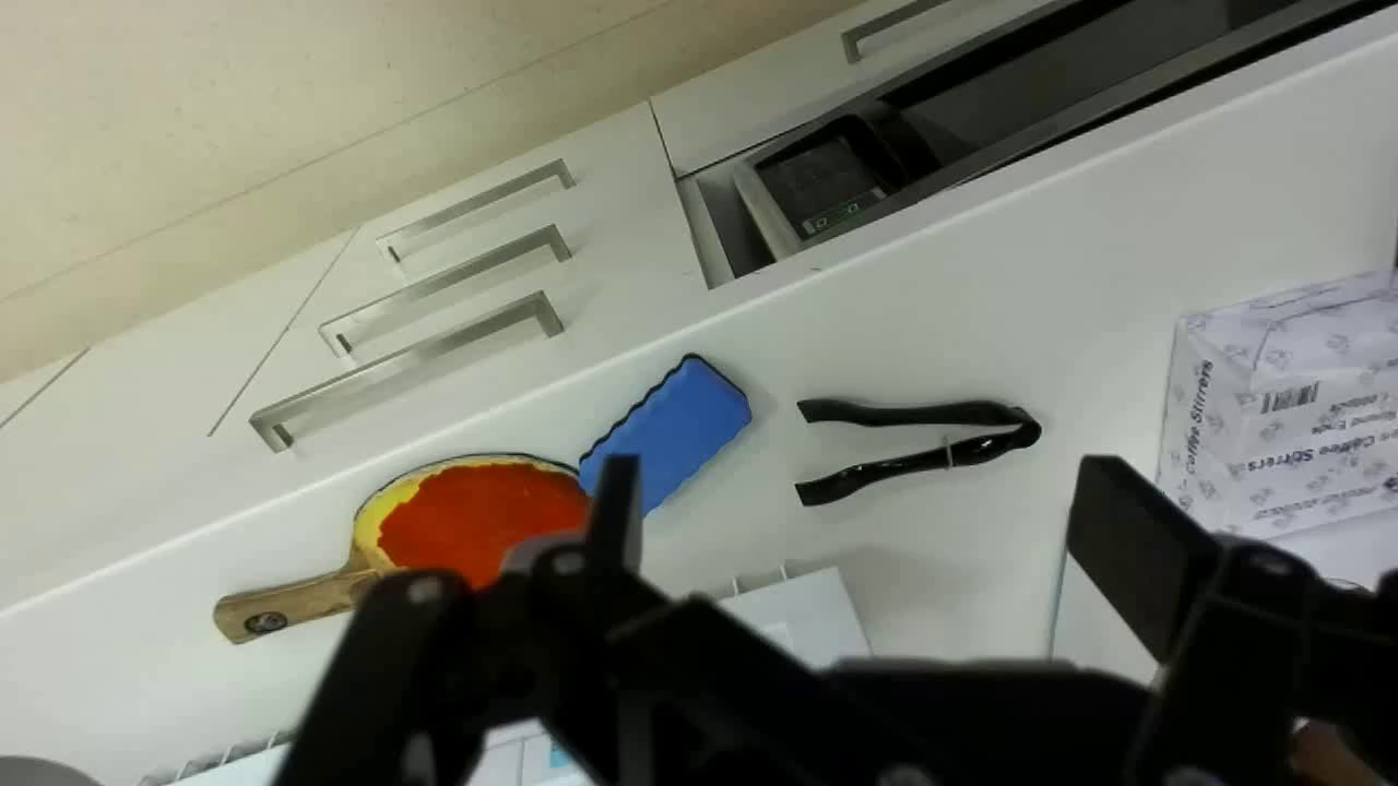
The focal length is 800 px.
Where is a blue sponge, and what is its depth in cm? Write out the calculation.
Position in the image: (691, 413)
Edge pixels: (632, 408), (694, 473)
Size in pixels = sqrt((694 - 632)**2 + (473 - 408)**2) = 90 px
True size ~ 5.7 cm
Depth = focal length * true size / size in pixels = 800 * 5.7 / 90 = 50.7 cm
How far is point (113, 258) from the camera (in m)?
1.291
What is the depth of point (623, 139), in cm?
104.3
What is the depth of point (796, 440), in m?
0.514
